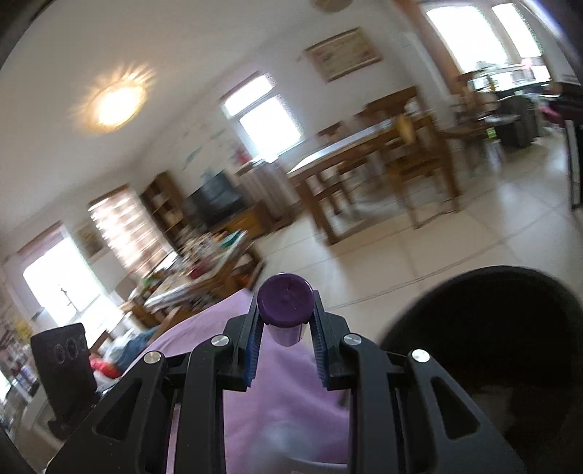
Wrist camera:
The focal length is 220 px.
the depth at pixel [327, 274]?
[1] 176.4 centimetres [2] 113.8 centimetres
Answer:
1
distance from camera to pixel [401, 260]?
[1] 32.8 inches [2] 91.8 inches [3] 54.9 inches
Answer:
3
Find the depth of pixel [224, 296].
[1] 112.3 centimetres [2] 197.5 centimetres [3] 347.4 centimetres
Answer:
2
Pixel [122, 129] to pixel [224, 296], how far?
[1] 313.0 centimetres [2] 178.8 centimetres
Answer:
1
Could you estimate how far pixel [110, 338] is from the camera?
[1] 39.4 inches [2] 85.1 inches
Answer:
2
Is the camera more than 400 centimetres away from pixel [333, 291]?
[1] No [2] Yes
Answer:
1
